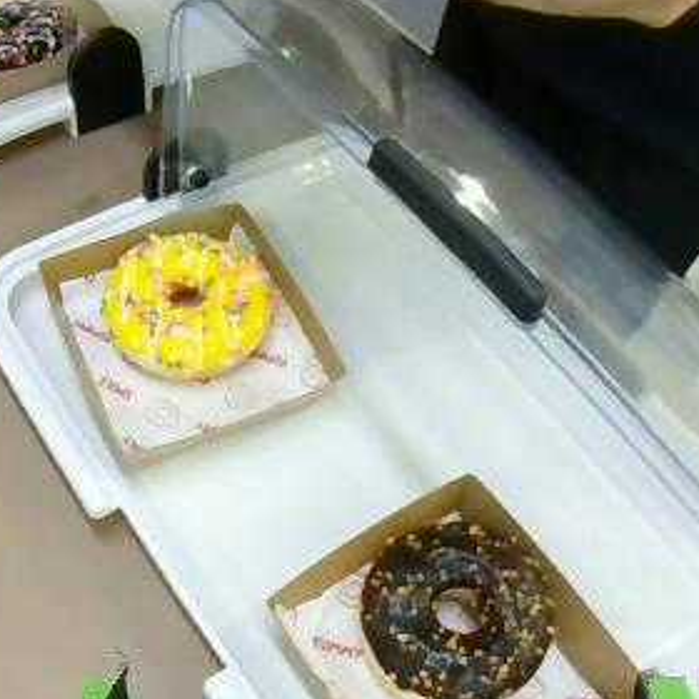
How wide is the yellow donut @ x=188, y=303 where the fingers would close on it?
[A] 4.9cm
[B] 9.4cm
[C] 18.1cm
[B] 9.4cm
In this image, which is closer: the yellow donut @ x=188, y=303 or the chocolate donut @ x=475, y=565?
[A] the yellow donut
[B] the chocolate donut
[B] the chocolate donut
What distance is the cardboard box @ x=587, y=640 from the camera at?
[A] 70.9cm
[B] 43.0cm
[B] 43.0cm
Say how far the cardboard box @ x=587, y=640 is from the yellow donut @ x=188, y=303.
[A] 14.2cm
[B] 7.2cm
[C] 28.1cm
[C] 28.1cm
